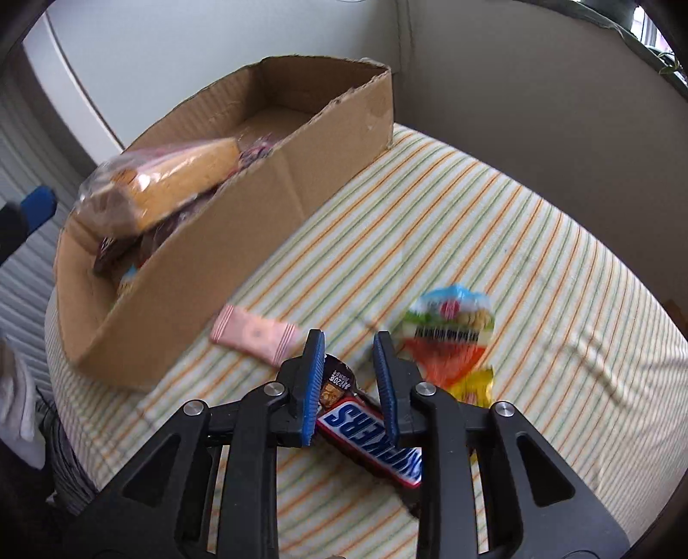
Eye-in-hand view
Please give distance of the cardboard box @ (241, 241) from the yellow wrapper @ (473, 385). 13 centimeters
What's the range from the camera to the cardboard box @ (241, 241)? 12 centimeters
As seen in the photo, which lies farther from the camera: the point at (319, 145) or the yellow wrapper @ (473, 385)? the point at (319, 145)
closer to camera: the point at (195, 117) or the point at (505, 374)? the point at (505, 374)
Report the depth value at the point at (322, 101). 20 centimeters
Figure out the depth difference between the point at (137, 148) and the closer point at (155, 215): 5 centimeters
